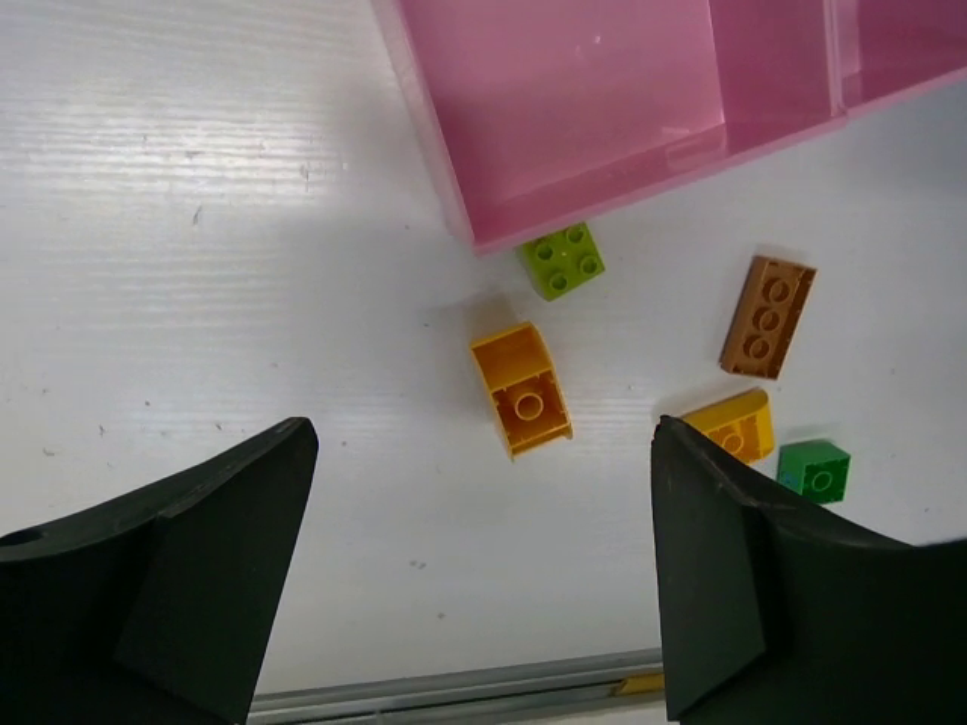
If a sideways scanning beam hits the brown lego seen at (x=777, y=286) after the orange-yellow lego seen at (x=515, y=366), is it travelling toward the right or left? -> Right.
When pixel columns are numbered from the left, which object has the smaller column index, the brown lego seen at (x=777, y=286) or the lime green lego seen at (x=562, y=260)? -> The lime green lego.
